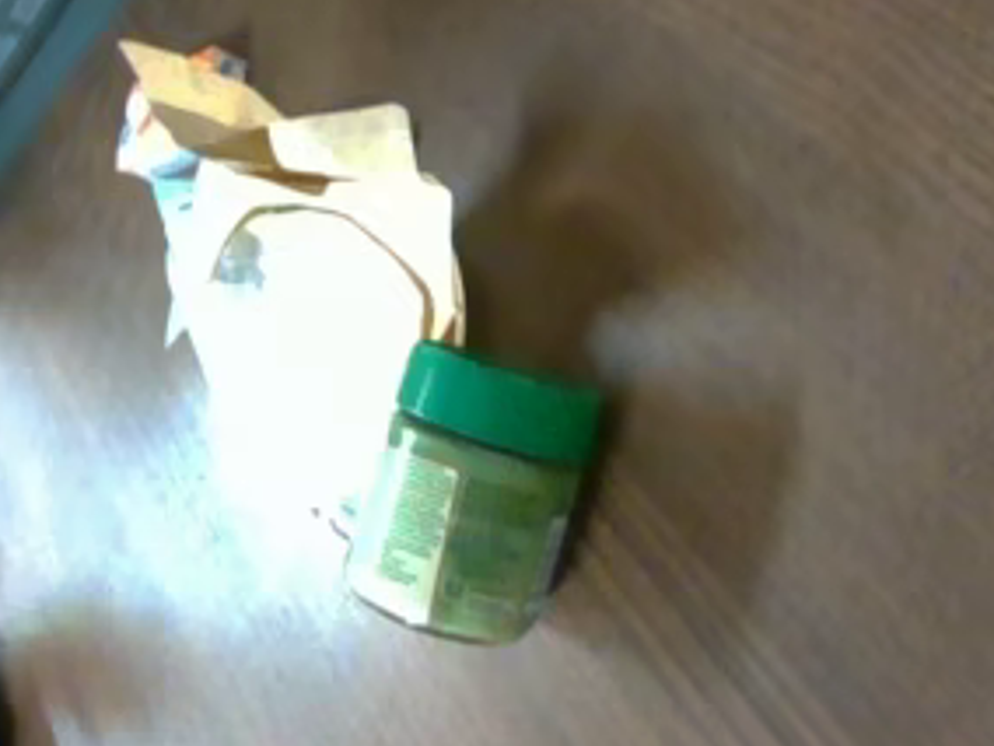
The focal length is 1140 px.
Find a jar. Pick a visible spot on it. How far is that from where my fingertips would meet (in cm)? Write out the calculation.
Where the fingertips would meet: pixel (488, 628), depth ≈ 9.5 cm
Jar: pixel (488, 453), depth ≈ 34.9 cm
Forward = object depth − fingertip depth = 34.9 − 9.5 = 25.4 cm
Right of the fingertips ≈ -0.1 cm
Down from the fingertips ≈ 4.0 cm
Total distance = √(forward² + right² + down²) = √(25.4² + (-0.1)² + 4.0²) = 25.7 cm
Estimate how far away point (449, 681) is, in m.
0.408
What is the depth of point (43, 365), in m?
0.652
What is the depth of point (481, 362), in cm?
35.8
